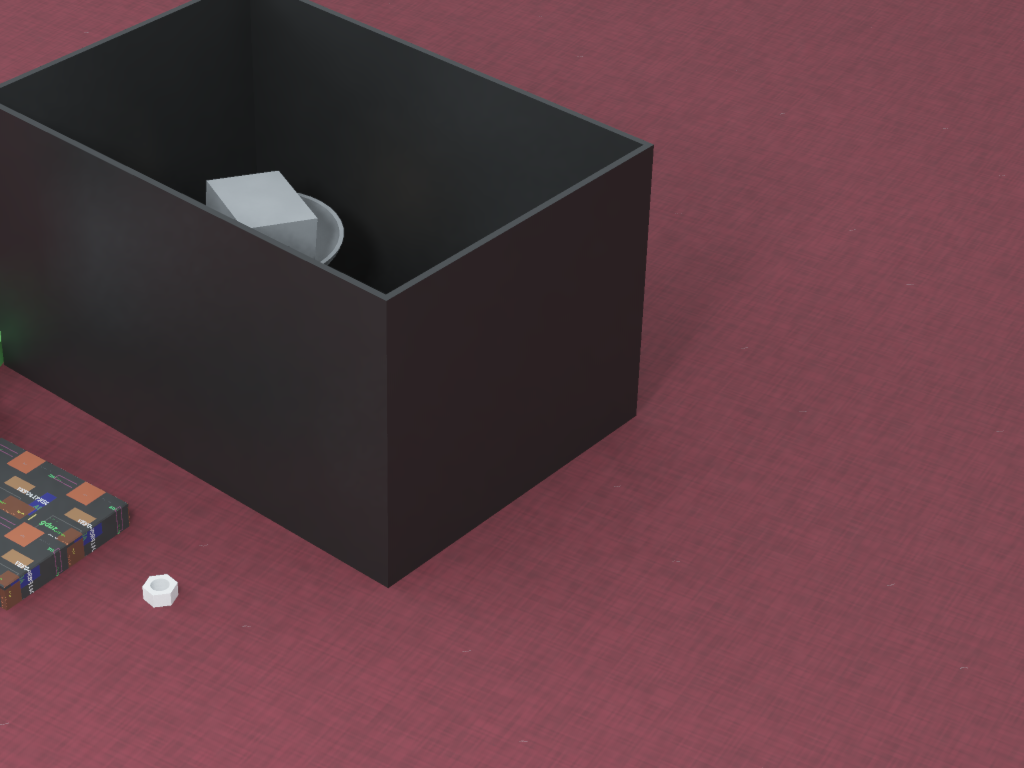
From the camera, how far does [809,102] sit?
2123mm

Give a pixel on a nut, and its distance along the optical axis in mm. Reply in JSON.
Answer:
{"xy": [160, 590], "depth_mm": 1551}

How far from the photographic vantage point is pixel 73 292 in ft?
5.43

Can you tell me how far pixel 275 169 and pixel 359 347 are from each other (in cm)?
43.3

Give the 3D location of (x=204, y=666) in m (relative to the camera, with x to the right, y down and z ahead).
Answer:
(-0.190, 0.174, 1.492)

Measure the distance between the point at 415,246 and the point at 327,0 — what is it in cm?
54.5

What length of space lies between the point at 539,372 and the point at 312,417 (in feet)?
0.53

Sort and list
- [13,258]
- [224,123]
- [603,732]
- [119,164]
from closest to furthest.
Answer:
[603,732] → [119,164] → [13,258] → [224,123]

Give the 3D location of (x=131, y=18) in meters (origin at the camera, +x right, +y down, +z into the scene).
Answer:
(-0.350, -0.337, 2.226)

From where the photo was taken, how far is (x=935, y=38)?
2233 millimetres

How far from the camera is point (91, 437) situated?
66.41 inches

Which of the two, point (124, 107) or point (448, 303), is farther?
point (124, 107)

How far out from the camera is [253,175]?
170.5 centimetres

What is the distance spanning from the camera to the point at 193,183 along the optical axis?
6.014 ft

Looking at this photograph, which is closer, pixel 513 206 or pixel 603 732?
pixel 603 732

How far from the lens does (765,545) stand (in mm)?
1605

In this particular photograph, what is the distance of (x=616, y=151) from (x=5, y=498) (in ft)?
1.53

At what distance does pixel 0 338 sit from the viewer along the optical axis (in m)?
1.75
